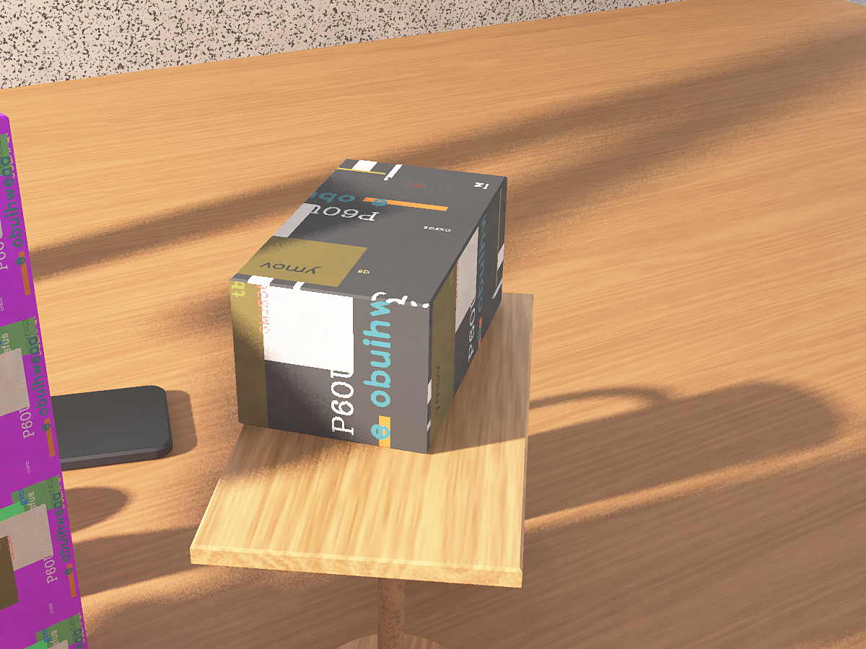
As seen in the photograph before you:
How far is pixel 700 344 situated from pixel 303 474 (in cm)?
48.1

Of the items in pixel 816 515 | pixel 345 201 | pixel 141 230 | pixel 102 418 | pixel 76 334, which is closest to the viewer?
pixel 345 201

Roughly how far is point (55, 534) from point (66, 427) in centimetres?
24.6

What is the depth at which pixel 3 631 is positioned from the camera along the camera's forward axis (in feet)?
1.610

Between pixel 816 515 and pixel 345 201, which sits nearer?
pixel 345 201

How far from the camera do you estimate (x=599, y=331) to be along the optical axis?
0.861 metres

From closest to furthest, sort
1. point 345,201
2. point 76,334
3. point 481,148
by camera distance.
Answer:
1. point 345,201
2. point 76,334
3. point 481,148

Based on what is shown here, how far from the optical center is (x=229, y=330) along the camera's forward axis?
852 millimetres

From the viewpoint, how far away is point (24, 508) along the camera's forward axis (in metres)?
0.475

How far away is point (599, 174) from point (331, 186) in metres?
0.664

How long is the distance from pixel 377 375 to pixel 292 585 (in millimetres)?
225

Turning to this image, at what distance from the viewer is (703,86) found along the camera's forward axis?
138.6cm

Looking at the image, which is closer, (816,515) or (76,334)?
(816,515)

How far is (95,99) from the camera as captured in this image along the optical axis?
4.284 feet

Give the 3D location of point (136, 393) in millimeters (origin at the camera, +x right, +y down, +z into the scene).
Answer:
(-184, 43, 760)

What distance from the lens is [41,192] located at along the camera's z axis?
42.12 inches

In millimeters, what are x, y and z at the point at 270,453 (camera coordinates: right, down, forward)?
(-58, 46, 438)

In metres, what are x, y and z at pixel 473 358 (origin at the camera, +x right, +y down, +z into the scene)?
(0.016, 0.014, 0.499)

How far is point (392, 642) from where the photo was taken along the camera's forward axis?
1.719 ft

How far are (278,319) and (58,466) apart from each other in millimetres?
120

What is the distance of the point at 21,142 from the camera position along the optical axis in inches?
46.56

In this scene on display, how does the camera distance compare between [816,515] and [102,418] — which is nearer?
[816,515]

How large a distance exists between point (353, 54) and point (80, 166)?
0.456 m
